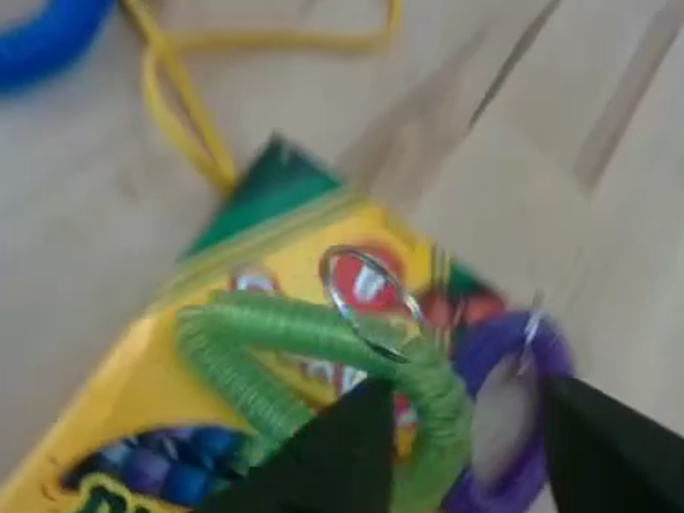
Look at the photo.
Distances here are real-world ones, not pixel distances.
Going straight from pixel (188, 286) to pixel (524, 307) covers 9.0 cm.
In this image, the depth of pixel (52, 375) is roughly 12.4 cm.
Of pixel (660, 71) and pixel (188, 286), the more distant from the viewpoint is pixel (660, 71).
